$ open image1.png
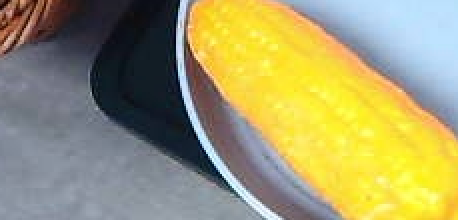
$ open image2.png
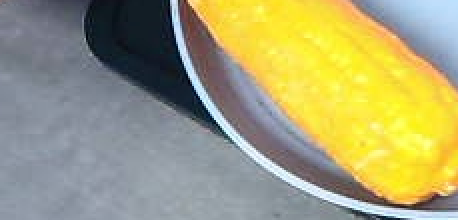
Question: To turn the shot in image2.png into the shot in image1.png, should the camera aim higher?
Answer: yes

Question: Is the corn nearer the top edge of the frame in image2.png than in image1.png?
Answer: yes

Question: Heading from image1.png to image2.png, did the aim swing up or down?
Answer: down

